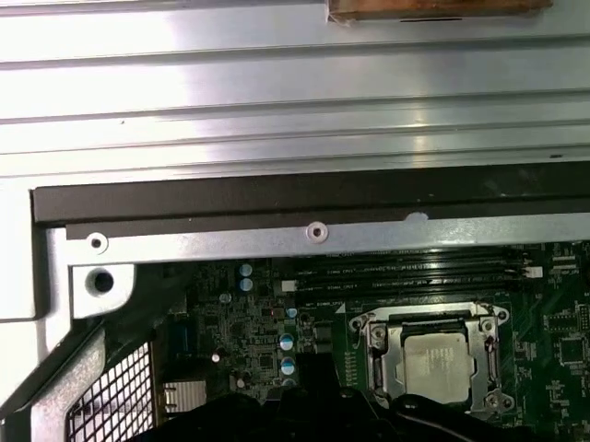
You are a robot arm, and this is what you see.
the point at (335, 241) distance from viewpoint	0.08 m
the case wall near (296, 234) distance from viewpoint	0.08 m
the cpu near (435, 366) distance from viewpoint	0.22 m
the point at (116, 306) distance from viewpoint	0.08 m
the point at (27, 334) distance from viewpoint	0.08 m
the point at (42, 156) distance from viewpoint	0.25 m
